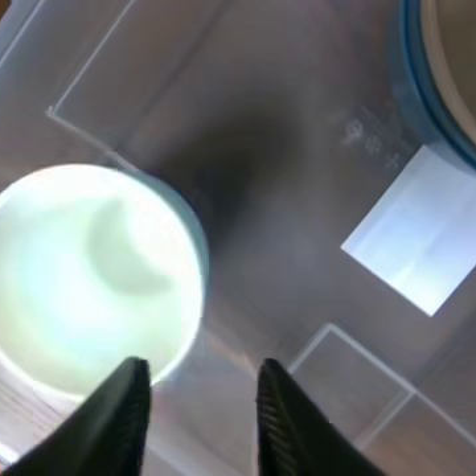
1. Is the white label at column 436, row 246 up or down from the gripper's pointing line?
down
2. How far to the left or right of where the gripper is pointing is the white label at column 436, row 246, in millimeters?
right by 142 mm
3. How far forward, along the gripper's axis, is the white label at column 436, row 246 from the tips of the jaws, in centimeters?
about 15.9 cm
